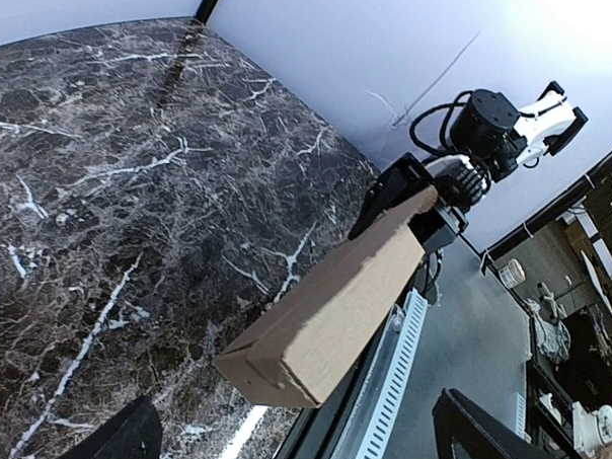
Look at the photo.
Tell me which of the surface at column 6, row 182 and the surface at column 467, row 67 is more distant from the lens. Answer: The surface at column 467, row 67
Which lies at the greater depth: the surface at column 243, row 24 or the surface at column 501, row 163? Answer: The surface at column 243, row 24
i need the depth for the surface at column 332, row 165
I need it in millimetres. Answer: Approximately 673 millimetres
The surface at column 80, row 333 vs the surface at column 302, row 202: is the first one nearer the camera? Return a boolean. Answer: True
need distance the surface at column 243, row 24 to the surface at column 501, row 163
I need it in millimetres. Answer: Approximately 751 millimetres
